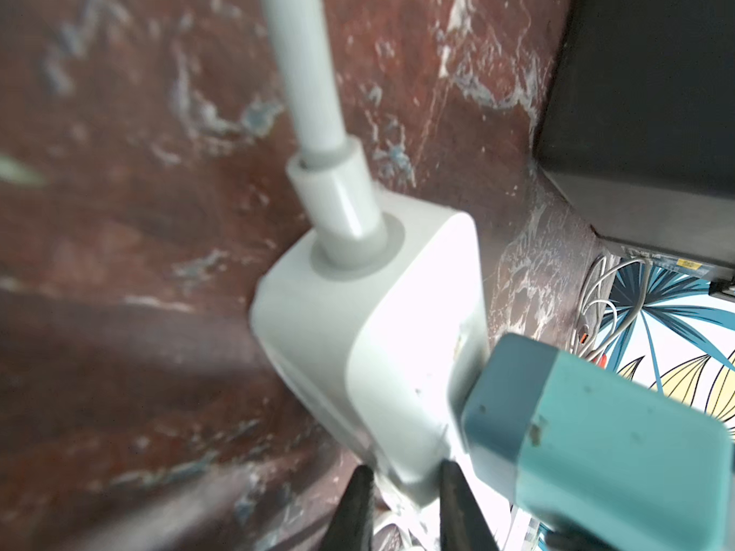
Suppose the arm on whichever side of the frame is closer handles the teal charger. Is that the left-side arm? no
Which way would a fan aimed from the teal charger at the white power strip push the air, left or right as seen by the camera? left
